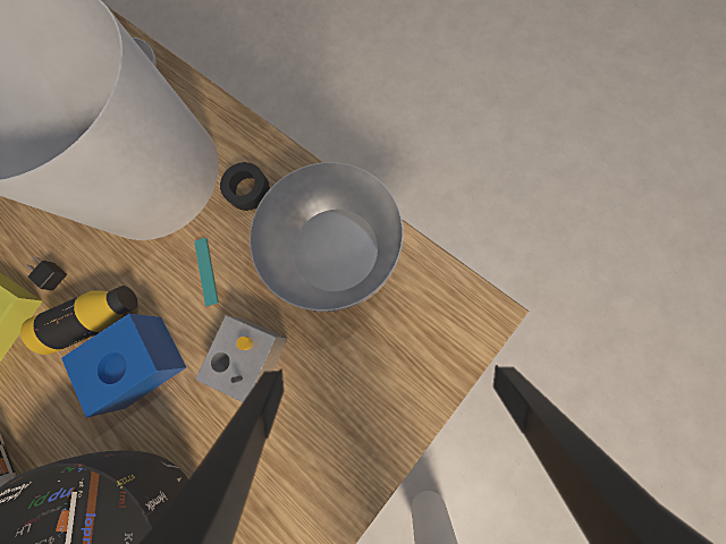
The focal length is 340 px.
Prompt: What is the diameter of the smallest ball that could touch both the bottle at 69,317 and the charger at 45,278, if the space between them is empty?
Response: 3.6 cm.

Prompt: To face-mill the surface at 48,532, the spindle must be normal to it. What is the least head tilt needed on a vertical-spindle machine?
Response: 70 degrees.

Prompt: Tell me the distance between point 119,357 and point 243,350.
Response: 13.2 cm.

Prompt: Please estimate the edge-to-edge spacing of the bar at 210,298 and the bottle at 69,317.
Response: 7.6 cm.

